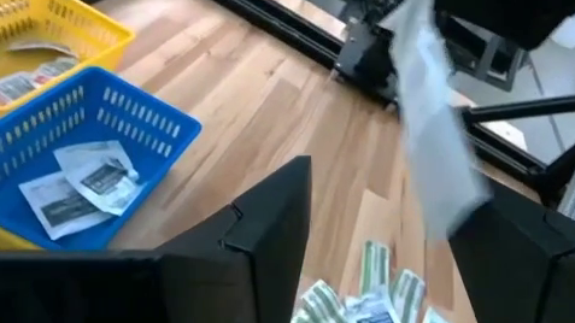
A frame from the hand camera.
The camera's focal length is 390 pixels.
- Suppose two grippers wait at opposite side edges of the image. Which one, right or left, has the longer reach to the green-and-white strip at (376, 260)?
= left
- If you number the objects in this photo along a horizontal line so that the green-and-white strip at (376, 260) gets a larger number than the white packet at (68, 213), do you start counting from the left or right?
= left
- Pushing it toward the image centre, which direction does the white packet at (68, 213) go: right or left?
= right
